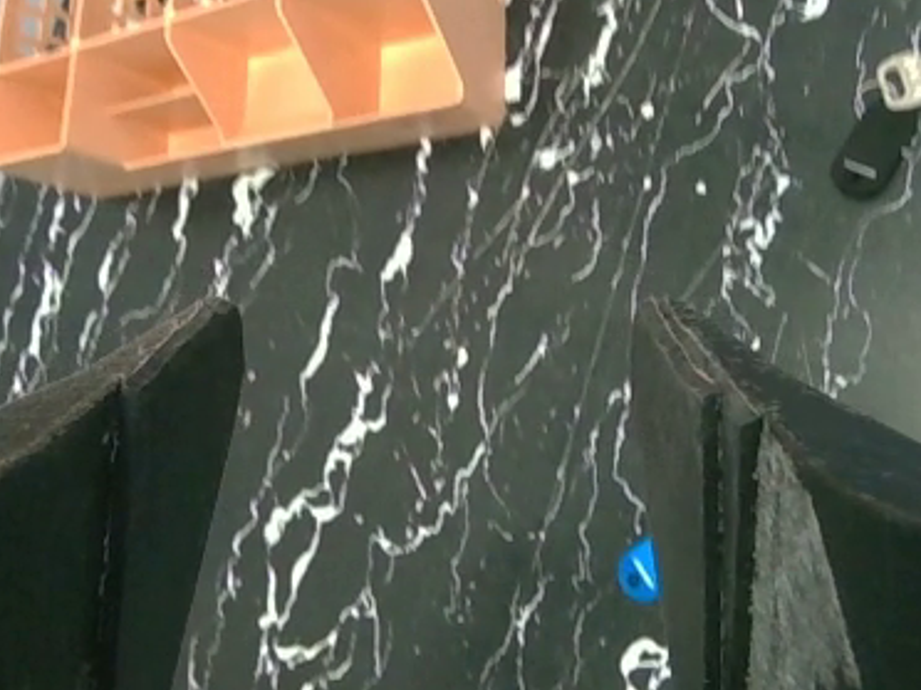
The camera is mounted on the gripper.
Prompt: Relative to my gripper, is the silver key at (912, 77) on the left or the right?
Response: right

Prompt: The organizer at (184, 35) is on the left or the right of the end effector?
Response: left

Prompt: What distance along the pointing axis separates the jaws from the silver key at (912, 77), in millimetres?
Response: about 216 mm

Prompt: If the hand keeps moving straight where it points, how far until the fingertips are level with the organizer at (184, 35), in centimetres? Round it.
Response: about 33 cm

